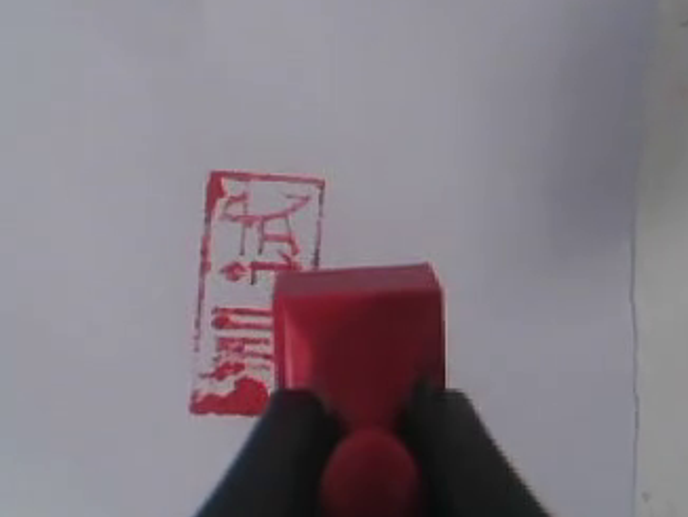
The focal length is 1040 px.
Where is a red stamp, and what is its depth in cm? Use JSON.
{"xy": [262, 216], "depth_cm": 17.4}
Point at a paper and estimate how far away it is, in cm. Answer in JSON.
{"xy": [9, 108], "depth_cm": 16.4}
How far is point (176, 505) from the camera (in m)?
0.172
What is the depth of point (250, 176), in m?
0.173
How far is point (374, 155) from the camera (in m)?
0.178
